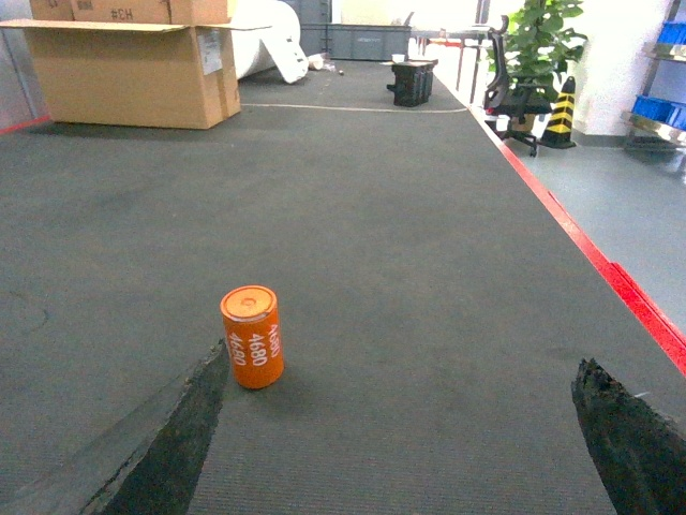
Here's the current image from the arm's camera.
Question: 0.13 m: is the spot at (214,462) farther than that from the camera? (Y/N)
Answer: Y

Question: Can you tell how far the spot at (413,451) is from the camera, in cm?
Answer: The camera is 33.5 cm from the spot at (413,451).

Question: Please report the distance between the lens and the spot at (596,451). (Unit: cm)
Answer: That's 9.2 cm.

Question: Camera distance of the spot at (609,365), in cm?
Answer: Somewhere near 42.1 cm.

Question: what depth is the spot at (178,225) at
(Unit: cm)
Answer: The camera is 66.2 cm from the spot at (178,225).

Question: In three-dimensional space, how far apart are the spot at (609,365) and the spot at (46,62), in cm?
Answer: roughly 140.3 cm

